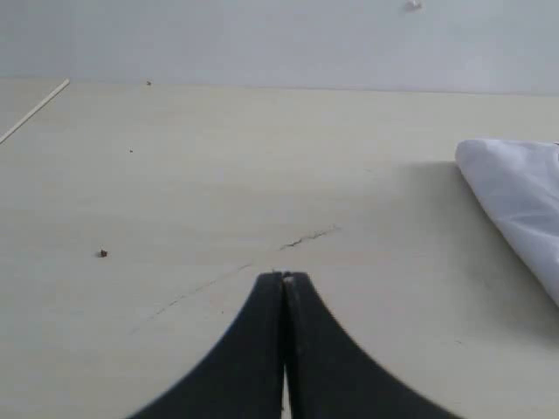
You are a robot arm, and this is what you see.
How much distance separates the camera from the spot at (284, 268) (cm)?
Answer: The camera is 36.2 centimetres from the spot at (284, 268).
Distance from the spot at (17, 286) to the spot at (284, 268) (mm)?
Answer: Approximately 213 millimetres.
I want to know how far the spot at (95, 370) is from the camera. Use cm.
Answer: Close to 28.8 centimetres.
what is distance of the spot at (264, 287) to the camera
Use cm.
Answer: 10.5 centimetres from the camera.
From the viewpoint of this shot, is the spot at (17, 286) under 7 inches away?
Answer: no
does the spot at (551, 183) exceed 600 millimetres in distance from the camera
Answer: no
